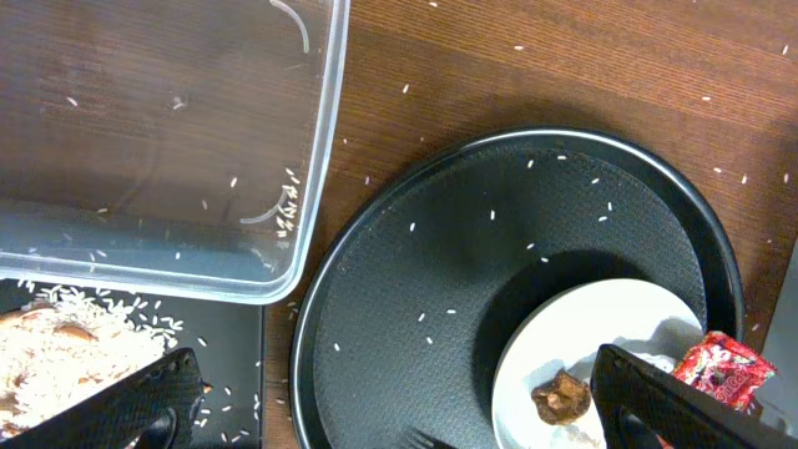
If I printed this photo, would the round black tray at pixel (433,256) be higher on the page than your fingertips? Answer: yes
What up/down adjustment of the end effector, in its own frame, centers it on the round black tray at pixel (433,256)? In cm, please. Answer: 8 centimetres down
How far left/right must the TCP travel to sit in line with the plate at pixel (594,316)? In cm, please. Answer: 16 centimetres to the right
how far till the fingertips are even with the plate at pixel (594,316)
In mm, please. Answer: 188 millimetres
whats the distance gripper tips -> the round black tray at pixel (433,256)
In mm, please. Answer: 204 millimetres
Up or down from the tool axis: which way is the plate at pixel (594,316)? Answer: down
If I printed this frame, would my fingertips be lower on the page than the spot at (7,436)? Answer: no
